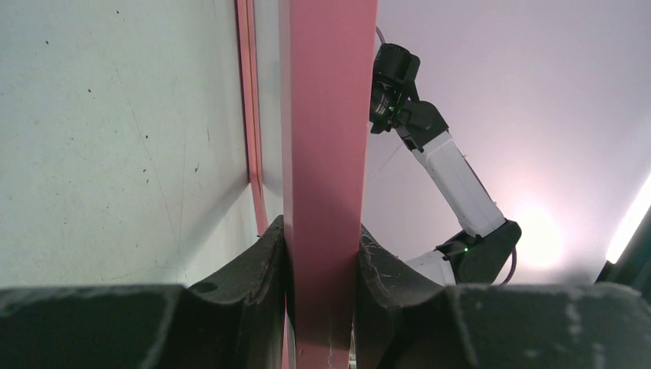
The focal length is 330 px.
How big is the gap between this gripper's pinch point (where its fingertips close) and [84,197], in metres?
0.118

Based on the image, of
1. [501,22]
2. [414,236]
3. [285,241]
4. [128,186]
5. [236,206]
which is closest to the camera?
[285,241]

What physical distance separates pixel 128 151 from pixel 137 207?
3.6cm

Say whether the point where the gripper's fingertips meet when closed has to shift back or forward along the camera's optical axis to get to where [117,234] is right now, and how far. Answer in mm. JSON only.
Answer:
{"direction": "forward", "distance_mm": 37}

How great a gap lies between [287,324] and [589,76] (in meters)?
0.860

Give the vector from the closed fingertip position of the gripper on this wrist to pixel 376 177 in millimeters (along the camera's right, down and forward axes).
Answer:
(119, -39, 636)

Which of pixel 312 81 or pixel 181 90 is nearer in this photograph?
pixel 312 81

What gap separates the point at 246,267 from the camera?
0.089 meters

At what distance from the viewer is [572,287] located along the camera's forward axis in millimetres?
34

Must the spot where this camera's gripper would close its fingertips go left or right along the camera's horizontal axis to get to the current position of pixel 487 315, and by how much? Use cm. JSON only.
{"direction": "right", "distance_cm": 1.7}

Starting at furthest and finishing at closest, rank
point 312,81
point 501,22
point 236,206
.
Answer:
point 501,22 > point 236,206 > point 312,81

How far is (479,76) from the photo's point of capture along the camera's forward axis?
2.252 feet

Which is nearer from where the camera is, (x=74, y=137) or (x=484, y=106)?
(x=74, y=137)

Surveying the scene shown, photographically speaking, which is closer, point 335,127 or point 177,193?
point 335,127

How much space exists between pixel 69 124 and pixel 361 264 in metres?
0.147

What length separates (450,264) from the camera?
0.532 meters

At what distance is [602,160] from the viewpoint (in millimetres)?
774

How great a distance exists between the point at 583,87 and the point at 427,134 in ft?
1.500

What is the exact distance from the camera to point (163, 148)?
241 millimetres

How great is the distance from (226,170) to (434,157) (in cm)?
31.3

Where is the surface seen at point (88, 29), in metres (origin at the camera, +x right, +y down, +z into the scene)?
(-0.116, -0.076, 0.159)

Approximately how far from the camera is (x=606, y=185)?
0.802 m

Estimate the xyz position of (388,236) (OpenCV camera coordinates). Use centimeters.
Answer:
(15.9, 13.0, 85.1)

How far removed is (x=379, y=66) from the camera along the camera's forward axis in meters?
0.515

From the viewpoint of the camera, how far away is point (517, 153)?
76.1cm

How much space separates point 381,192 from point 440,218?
0.548 ft

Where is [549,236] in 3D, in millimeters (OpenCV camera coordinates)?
(580, 131, 853)
